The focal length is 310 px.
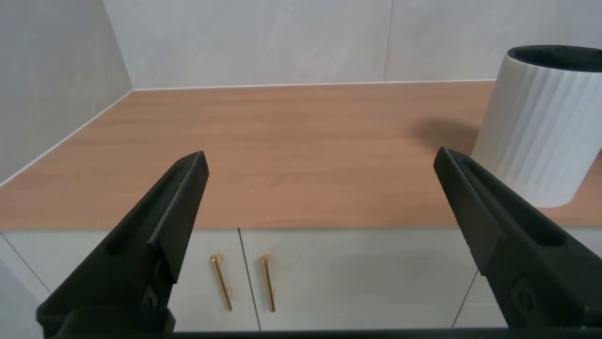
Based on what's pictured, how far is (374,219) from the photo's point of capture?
0.43 metres

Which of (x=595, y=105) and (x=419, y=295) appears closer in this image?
(x=595, y=105)

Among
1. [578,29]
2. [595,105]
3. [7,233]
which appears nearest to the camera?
[595,105]

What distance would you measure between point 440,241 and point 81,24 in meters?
0.91

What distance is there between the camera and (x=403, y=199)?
1.520 ft

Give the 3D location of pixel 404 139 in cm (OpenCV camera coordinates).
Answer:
(21.5, -6.9, 62.3)

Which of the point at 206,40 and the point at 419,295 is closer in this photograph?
the point at 419,295

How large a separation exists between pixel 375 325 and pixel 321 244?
0.27 meters

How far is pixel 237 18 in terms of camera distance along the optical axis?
2.766 feet

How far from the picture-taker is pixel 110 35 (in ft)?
2.66

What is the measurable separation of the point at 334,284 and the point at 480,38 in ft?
2.62

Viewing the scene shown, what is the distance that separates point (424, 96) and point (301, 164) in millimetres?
478

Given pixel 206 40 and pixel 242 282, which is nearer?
pixel 242 282

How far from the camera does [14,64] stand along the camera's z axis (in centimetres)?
56.7

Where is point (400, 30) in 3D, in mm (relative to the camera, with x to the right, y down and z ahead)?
(282, -402, 852)

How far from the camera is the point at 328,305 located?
59.9cm

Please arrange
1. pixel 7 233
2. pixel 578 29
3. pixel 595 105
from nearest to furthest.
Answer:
pixel 595 105
pixel 7 233
pixel 578 29

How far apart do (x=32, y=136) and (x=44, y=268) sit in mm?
263

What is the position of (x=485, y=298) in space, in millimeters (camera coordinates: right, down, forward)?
(350, 234, 567)

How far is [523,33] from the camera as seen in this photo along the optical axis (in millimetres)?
845

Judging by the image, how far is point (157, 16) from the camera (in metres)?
0.84

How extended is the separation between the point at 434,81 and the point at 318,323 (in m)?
0.77

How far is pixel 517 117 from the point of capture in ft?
1.33
